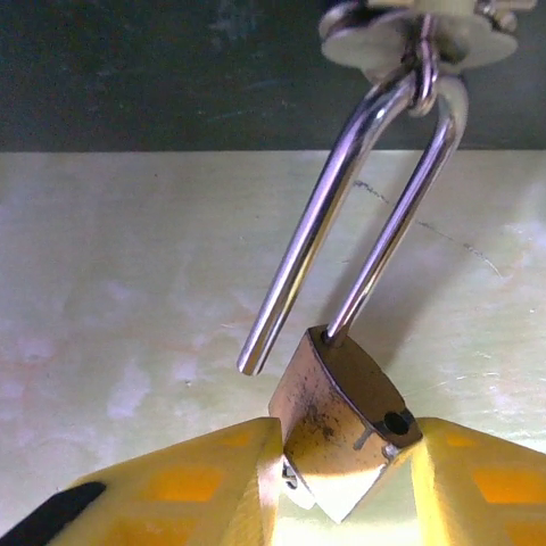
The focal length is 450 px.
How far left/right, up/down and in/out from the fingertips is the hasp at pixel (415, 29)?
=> Right: 0.3 in / up: 2.8 in / back: 0.1 in.
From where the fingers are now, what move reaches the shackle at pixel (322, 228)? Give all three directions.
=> Left: 0.2 in / up: 1.7 in / back: 0.2 in.
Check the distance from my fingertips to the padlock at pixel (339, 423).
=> 0.5 in.
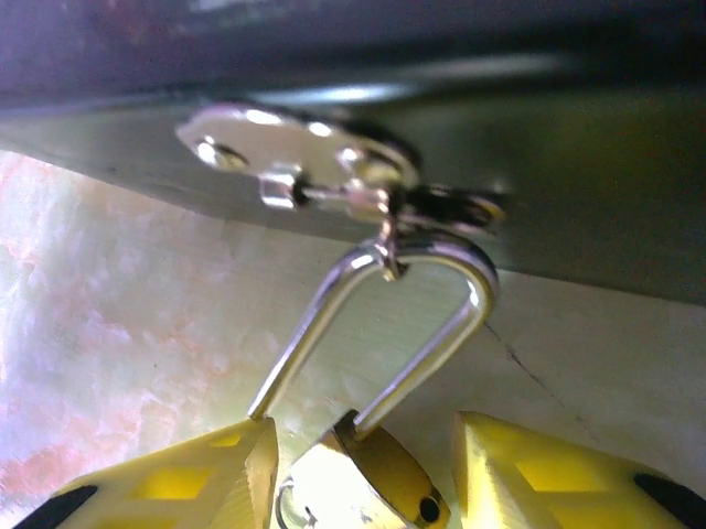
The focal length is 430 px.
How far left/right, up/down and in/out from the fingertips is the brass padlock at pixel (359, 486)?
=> Left: 0.0 in / down: 0.1 in / back: 0.4 in.
